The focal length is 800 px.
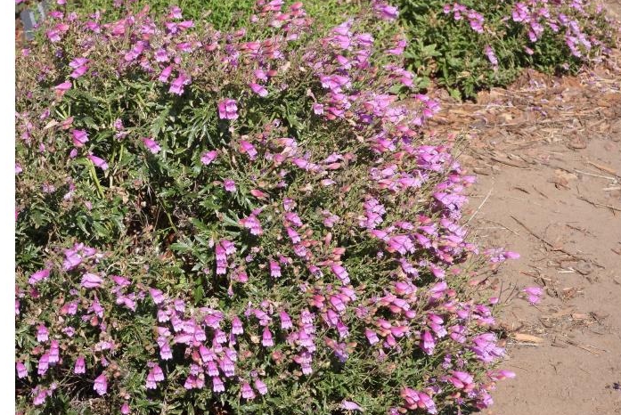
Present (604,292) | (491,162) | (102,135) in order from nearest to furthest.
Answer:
(102,135), (604,292), (491,162)

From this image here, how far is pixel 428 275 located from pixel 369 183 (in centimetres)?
55

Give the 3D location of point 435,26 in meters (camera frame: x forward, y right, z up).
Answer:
(6.43, 1.01, 1.46)

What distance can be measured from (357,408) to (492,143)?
327 centimetres

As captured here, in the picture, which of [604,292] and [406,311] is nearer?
[406,311]

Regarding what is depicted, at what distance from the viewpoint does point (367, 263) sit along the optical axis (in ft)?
11.6

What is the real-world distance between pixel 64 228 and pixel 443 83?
406cm

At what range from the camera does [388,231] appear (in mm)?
3524

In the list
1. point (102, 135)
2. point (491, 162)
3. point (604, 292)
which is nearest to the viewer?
point (102, 135)

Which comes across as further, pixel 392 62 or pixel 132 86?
pixel 392 62

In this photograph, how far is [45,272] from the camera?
3051mm

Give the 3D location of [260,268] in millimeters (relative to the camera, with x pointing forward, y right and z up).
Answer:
(3294, -206, -252)

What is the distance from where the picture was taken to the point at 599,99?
22.6ft

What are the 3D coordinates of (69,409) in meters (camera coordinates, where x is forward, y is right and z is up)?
(3.24, -0.98, -0.82)

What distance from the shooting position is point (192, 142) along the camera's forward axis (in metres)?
3.33

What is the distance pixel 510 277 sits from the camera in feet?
15.6

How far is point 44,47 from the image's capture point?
3.66 meters

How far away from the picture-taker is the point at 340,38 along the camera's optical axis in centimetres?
378

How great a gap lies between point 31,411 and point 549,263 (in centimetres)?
318

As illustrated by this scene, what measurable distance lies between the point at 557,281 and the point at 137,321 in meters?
2.72

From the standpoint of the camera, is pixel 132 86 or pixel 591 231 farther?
pixel 591 231

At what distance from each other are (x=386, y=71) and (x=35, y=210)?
228 cm

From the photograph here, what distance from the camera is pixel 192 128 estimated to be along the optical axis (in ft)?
10.8
